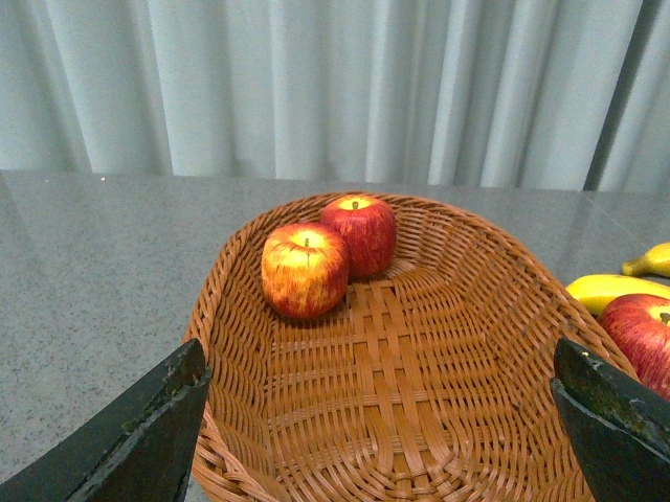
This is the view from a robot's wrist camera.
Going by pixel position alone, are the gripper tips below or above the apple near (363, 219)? Below
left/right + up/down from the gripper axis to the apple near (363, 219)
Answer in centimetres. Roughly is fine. Right by 1 cm; down by 8 cm
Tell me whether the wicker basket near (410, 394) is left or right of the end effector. Right
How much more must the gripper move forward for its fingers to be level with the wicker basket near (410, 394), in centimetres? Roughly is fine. 11 cm
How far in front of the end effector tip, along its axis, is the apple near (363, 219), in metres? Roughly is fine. 0.24 m
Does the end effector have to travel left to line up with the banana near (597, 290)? No
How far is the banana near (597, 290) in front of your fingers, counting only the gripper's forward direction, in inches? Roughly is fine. 8 in
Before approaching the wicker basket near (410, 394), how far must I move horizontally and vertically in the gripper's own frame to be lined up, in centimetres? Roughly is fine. Right by 4 cm; down by 14 cm
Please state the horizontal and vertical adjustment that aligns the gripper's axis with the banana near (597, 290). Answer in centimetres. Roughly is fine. Right by 21 cm; down by 13 cm
